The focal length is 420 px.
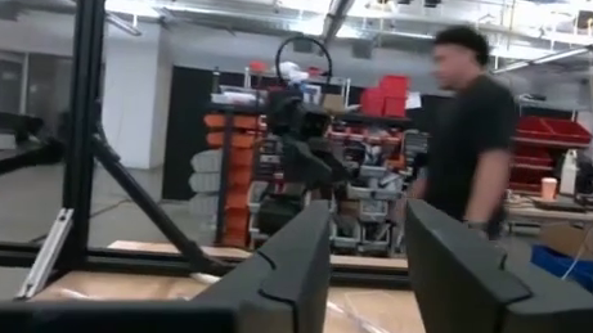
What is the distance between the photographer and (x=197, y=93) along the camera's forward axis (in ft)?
15.51

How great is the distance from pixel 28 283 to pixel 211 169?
2200 millimetres

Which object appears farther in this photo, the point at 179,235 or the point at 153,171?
the point at 153,171

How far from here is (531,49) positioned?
16.053 feet

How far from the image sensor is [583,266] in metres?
2.89

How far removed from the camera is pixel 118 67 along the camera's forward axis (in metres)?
5.08

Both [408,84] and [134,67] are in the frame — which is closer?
[408,84]

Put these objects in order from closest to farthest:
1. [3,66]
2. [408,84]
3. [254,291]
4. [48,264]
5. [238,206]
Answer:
[254,291]
[48,264]
[408,84]
[238,206]
[3,66]

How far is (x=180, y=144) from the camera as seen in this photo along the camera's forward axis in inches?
186.65

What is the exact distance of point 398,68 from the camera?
16.642 ft

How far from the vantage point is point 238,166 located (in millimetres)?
2787

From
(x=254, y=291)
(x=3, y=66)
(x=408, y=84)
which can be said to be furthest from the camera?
(x=3, y=66)

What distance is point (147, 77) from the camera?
199.91 inches

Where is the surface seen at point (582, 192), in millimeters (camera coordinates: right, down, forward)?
(2027, 185, 2797)

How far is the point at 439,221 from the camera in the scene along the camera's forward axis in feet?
0.29

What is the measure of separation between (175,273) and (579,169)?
125.68 inches

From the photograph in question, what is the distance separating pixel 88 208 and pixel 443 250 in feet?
2.56

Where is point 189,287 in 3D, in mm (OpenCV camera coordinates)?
(-177, 201, 718)

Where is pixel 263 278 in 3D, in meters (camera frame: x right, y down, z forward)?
(-0.005, 0.017, 0.066)

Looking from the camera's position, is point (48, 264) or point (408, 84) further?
point (408, 84)

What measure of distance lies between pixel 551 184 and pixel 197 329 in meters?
3.16

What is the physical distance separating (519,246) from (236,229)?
287.0cm
